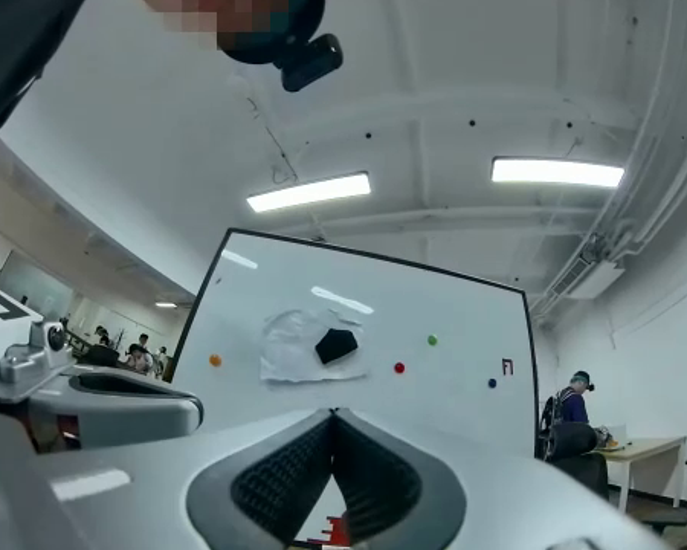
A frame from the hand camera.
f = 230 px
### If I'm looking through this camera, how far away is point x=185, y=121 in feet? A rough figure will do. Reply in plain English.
The depth is 6 feet.

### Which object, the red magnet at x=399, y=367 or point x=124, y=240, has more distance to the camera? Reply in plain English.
It would be point x=124, y=240.

